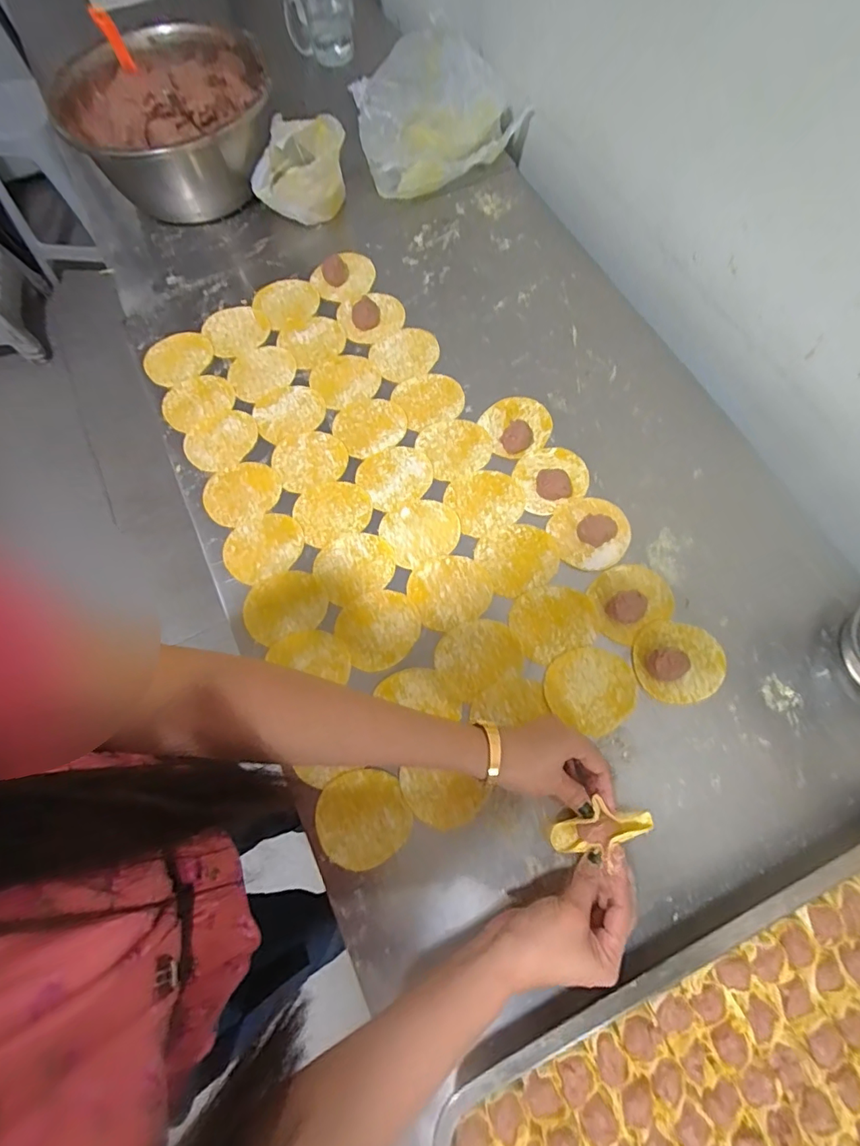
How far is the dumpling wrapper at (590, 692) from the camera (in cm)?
47.8
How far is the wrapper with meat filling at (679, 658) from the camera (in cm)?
47.8
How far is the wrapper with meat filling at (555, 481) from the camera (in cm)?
56.2
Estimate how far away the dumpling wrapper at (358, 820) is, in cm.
45.5
